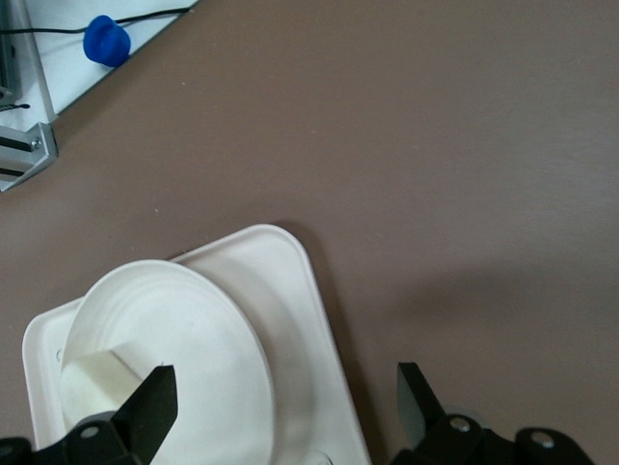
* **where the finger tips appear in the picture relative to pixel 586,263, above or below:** Below
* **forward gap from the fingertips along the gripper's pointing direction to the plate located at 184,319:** 12.5 cm
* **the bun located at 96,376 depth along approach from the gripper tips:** 12.0 cm
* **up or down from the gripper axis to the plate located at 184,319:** Down
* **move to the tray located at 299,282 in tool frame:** Right 0.3 cm / up 1.6 cm / forward 9.4 cm
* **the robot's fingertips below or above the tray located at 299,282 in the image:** Below
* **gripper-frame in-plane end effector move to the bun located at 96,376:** Left 15.6 cm / down 6.5 cm
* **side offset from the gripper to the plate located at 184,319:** Left 8.7 cm
